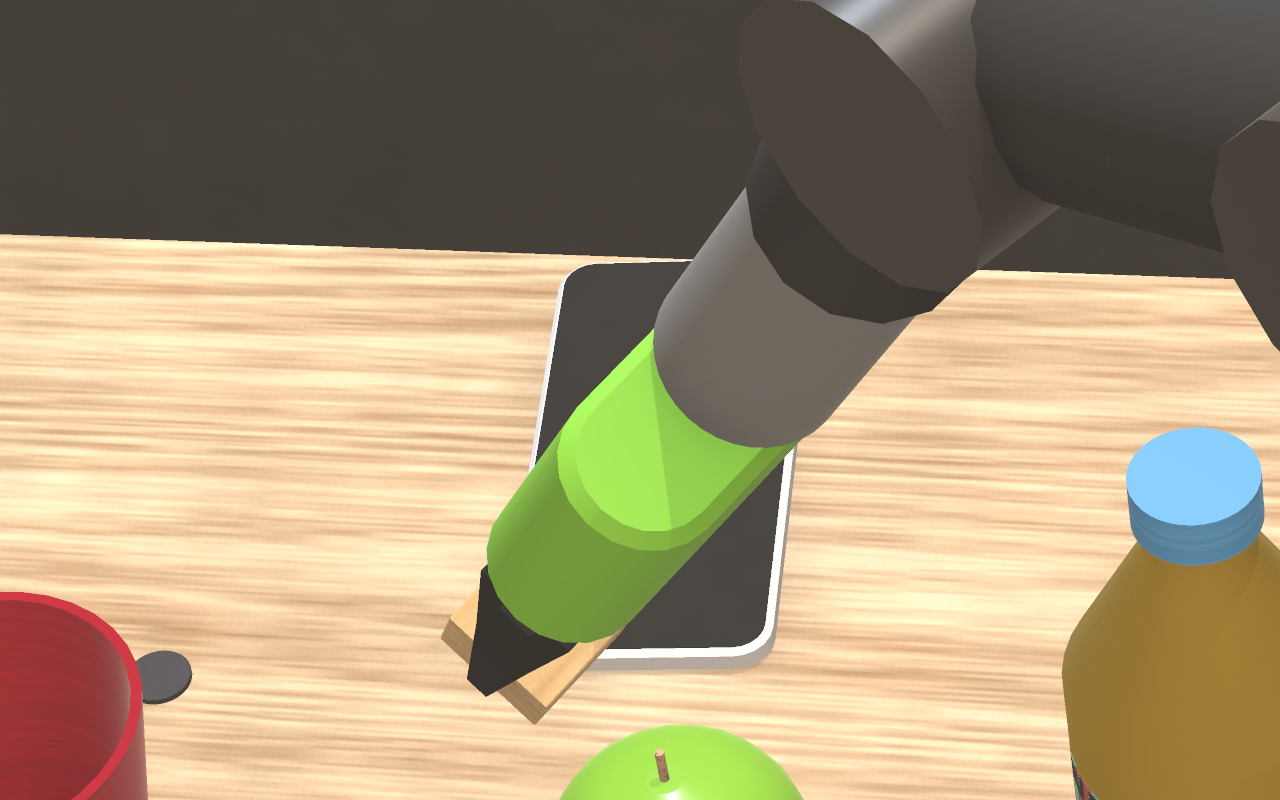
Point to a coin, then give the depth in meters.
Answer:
(163, 676), 1.400 meters

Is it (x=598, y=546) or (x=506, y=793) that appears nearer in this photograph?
(x=598, y=546)

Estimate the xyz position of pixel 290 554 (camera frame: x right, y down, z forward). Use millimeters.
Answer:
(-99, 44, 1430)

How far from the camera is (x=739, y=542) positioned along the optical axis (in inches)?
55.01

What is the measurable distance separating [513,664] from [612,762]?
193mm

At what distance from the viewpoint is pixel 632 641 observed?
1.38 m

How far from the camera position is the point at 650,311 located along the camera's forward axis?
1.47 metres

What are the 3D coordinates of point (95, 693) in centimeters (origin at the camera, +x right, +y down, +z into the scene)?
(-14.4, 7.8, 132.8)

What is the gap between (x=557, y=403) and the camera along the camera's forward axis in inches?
56.93

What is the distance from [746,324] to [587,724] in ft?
1.44

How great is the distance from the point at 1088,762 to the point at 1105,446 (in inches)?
10.63

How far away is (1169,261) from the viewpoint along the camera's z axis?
178.8 cm

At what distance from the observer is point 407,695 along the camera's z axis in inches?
54.53

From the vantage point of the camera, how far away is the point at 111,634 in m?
1.31

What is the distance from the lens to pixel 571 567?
39.05 inches

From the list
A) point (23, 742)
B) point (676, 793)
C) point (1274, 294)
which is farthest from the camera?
point (23, 742)

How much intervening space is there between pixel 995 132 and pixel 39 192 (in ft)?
3.56

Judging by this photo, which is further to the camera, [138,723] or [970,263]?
[138,723]
